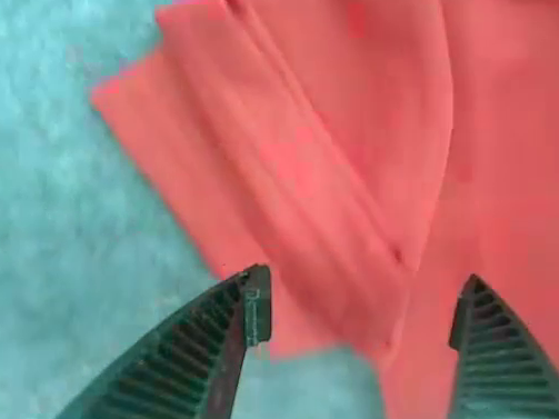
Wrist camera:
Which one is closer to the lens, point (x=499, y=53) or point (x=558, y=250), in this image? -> point (x=499, y=53)
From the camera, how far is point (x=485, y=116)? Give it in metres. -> approx. 0.150 meters
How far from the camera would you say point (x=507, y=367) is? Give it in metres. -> approx. 0.093 meters
